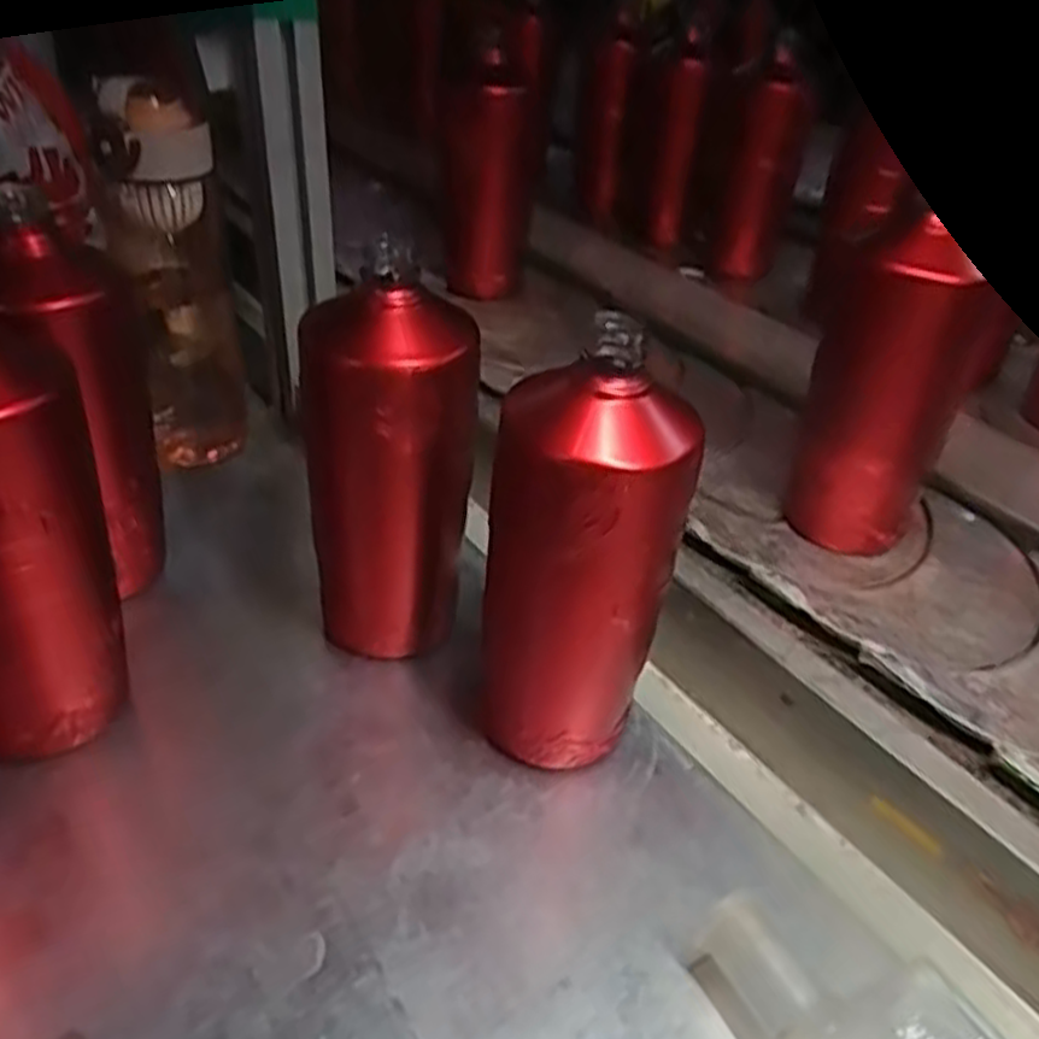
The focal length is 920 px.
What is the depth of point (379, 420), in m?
0.434
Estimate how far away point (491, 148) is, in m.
0.812
